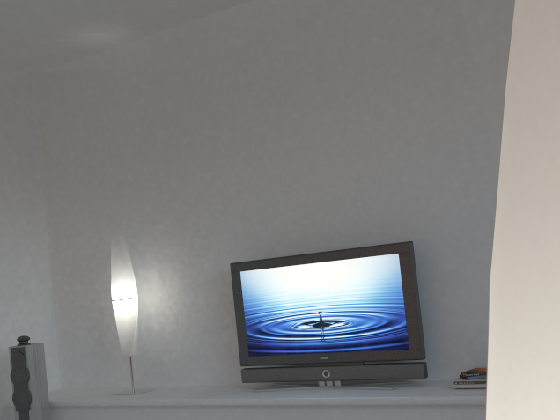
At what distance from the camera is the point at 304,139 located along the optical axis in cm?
567

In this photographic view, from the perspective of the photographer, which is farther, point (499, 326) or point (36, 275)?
point (36, 275)

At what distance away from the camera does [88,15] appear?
19.0ft

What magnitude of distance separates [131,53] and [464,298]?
11.0 ft

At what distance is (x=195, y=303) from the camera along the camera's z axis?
609cm

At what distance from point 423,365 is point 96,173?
3261mm

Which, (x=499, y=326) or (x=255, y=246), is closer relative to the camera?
(x=499, y=326)

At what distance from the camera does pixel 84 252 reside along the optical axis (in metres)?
6.67

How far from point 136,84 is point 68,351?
2399 millimetres

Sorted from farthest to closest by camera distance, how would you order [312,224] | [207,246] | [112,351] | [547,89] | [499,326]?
1. [112,351]
2. [207,246]
3. [312,224]
4. [499,326]
5. [547,89]

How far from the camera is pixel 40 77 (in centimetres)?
698

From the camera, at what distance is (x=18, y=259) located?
655 centimetres

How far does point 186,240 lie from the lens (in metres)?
6.15

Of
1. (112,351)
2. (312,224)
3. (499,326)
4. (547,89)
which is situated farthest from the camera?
(112,351)

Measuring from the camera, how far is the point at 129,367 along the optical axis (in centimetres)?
639

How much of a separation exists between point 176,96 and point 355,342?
2.46 metres

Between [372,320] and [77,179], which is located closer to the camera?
[372,320]

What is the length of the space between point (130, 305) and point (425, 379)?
2297 mm

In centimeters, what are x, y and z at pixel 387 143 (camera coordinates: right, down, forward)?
(72, -45, 537)

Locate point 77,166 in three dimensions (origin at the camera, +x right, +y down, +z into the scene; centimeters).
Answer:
(-177, -38, 674)

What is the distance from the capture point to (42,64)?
6.79 m

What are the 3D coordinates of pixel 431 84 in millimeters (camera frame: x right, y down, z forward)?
(980, -818, 5238)

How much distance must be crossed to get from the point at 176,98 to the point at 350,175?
164cm
